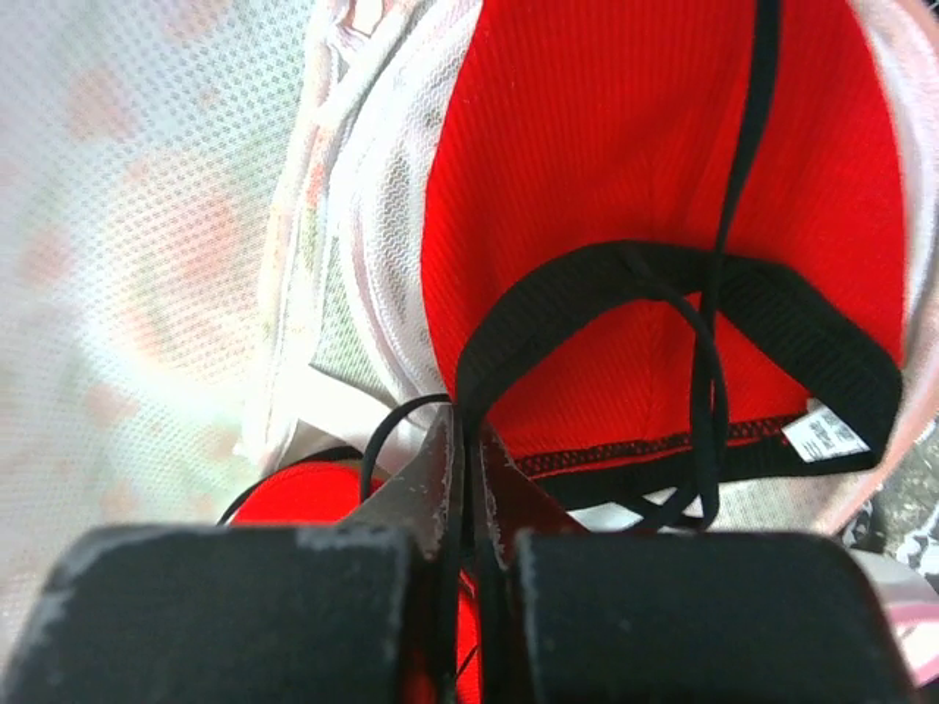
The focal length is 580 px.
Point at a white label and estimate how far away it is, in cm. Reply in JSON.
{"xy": [819, 436], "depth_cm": 15.8}
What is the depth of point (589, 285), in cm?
14.4
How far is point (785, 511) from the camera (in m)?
0.168
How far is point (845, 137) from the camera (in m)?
0.137
